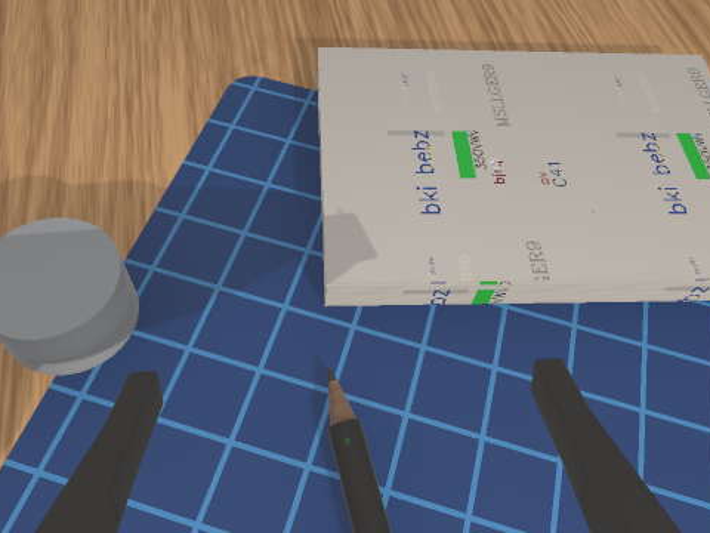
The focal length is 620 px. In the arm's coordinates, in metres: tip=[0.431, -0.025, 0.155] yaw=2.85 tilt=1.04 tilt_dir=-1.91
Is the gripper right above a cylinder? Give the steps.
Cylinder: at (55, 295)
Going straight down, the gripper lands at: (336, 448)
Error right in the picture ≈ -0.093 m
Error up in the picture ≈ 0.047 m
Picture right, in the arm's axes = (cos(yaw), sin(yaw)) = (cos(2.85), sin(2.85)) = (-0.958, 0.287)
Picture up, in the arm's axes = (-sin(yaw), cos(yaw)) = (-0.287, -0.958)
Move = error right × picture right + error up × picture up = -0.093 × (-0.958, 0.287) + 0.047 × (-0.287, -0.958) = (0.076, -0.072) m
Target = tip + move = (0.431, -0.025) + (0.076, -0.072) = (0.507, -0.097) m
Length of the move = √(0.076² + (-0.072)²) = 0.105 m
Lined up (within 0.02 m)? 0.105 ≥ 0.02, so no
